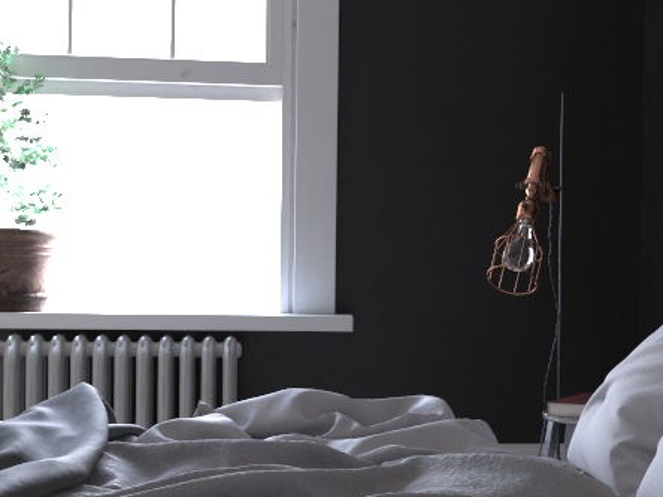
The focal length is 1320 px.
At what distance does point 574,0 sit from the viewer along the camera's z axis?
5.97 meters

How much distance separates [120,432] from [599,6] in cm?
359

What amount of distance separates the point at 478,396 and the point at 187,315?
1.35 m

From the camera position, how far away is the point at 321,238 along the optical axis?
19.0 ft

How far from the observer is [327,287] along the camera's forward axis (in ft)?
19.0

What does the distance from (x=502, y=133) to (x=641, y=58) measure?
0.73 meters

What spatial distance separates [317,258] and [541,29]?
1459mm

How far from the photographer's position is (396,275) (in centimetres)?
594

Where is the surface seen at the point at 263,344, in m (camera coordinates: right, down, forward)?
(-0.30, 0.42, 5.93)

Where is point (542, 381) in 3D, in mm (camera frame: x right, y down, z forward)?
(958, 604, 5944)

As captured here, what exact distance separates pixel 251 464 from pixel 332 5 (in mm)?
3432

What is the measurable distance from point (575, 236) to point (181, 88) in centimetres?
186

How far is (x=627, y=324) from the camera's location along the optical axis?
595 cm

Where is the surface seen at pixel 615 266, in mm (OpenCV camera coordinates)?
(1297, 80, 5954)

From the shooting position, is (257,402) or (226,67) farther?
(226,67)

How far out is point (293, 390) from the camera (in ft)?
10.5

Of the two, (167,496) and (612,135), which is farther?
(612,135)

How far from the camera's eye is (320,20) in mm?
5823

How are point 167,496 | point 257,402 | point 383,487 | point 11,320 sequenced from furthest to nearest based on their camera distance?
point 11,320, point 257,402, point 383,487, point 167,496

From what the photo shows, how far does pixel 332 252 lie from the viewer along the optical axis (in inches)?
229

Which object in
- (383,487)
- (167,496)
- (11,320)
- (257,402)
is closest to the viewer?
(167,496)

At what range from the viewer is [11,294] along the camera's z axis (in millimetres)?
5634

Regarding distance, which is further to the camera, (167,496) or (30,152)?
(30,152)
